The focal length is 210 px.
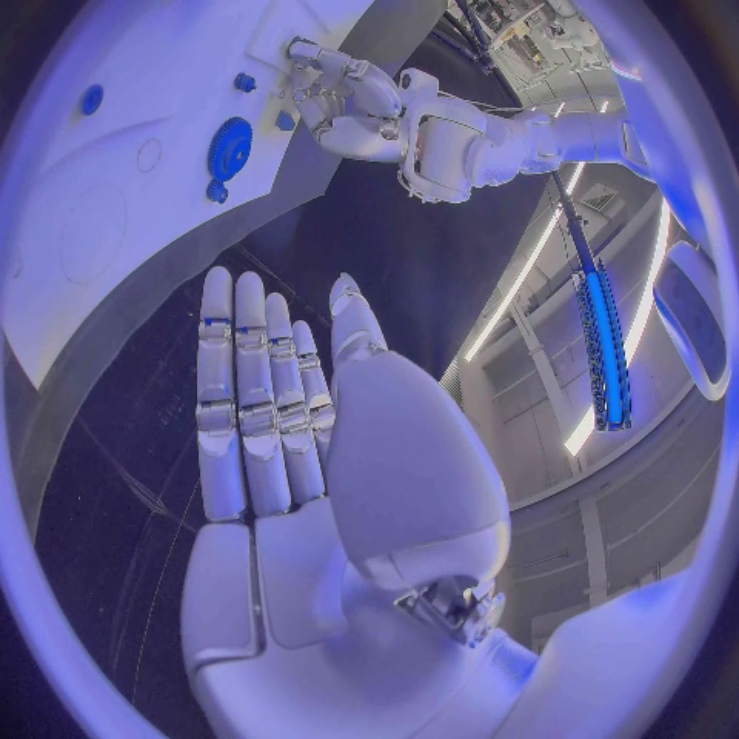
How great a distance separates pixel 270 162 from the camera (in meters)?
0.25

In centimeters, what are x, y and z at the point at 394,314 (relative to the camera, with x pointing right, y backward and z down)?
(18.9, -119.8, -25.2)

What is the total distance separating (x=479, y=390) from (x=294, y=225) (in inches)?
94.31

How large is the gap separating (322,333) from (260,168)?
78.5cm

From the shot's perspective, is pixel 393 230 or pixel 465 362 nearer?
pixel 393 230

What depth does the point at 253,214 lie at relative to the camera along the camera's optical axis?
31.7 cm

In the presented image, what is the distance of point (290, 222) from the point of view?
87.5 centimetres

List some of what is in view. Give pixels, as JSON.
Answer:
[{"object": "round blue knob", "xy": [231, 147]}]

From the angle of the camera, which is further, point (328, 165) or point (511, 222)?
point (511, 222)

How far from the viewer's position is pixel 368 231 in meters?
0.97

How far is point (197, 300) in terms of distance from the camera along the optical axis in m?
0.63

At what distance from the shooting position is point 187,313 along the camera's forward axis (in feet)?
1.94

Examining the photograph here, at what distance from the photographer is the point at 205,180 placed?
153 millimetres

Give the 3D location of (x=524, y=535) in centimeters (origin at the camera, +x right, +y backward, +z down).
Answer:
(152.4, -137.0, 126.0)

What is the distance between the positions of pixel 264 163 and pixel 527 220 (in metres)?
1.60

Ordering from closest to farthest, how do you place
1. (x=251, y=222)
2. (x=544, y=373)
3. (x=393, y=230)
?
(x=251, y=222)
(x=393, y=230)
(x=544, y=373)

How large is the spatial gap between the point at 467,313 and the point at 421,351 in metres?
0.38

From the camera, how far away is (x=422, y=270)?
110.6 centimetres
